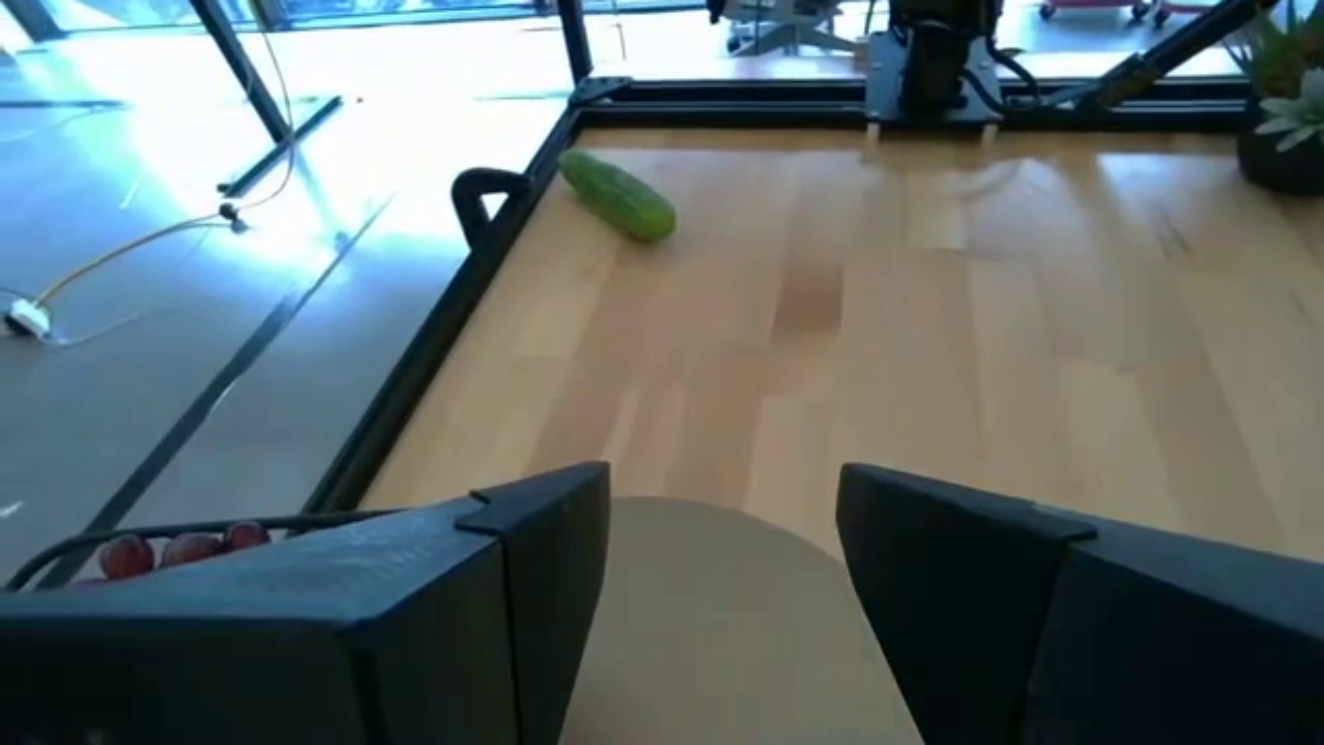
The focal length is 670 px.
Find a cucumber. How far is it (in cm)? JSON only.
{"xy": [617, 197], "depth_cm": 59.6}
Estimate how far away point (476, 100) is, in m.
2.953
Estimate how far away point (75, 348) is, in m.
2.023
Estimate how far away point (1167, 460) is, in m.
0.384
